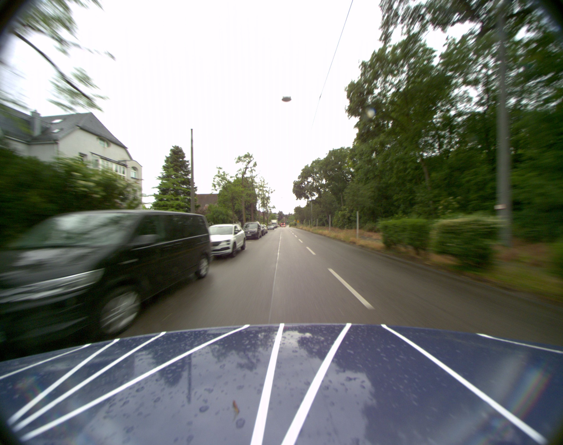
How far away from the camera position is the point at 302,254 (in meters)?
10.3

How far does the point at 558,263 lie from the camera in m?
3.46

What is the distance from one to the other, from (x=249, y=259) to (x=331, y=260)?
12.2 ft

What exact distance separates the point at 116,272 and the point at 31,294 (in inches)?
31.2

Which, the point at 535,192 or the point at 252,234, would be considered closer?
the point at 535,192

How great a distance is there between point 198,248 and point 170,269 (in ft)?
4.90

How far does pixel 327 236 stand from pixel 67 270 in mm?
20780

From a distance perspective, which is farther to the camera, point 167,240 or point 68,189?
point 68,189

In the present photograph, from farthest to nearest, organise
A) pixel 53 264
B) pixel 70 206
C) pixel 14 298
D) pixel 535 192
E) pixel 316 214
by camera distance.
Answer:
pixel 316 214, pixel 535 192, pixel 70 206, pixel 53 264, pixel 14 298

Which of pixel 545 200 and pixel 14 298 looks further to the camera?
pixel 545 200

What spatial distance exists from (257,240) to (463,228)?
15.8m

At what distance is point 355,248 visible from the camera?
40.7 feet

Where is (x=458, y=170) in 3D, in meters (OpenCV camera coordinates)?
(14.89, -4.60, 16.76)

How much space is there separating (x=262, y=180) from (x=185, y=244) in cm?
5560

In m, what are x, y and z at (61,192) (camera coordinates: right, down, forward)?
(-8.70, -1.27, 7.77)

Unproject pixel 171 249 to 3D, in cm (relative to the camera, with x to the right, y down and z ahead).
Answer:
(-242, 53, 433)

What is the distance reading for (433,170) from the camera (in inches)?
708

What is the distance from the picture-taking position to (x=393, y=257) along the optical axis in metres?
8.92

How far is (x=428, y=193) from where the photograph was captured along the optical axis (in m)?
16.4

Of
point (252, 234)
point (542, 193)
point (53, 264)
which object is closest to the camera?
point (53, 264)

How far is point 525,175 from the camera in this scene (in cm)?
1064

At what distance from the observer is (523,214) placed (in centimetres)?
1075

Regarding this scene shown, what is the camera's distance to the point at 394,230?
8.67 meters
